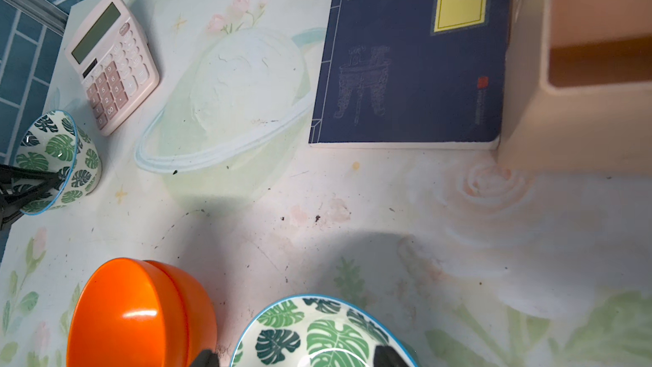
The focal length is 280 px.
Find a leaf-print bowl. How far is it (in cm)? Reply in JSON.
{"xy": [55, 148], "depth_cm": 37.5}
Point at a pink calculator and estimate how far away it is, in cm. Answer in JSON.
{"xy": [109, 57], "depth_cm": 38.7}
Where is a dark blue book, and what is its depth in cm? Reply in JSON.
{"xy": [417, 28], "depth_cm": 21.4}
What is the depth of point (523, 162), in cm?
16.0
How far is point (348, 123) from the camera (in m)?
0.226
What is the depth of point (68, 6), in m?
0.571
